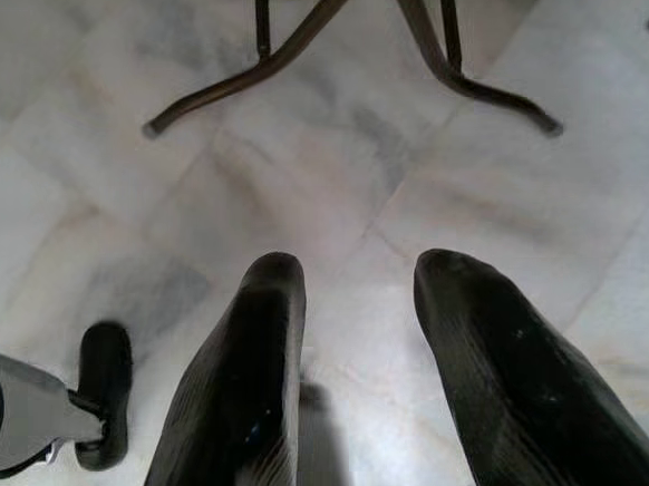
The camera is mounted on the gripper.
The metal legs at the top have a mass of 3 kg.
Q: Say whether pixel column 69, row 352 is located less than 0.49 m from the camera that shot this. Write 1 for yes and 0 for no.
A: 0
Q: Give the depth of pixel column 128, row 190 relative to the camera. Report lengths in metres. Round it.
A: 0.67 m
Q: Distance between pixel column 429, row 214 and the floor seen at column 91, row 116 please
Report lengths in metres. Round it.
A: 0.55 m
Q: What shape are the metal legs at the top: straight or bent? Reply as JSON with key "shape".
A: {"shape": "bent"}
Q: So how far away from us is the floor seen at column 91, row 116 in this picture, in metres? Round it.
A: 0.69 m
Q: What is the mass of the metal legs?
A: The metal legs have a mass of 3 kg.
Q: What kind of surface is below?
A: It is a pale, marble-look tiled floor.
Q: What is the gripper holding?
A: The gripper isn't holding anything.
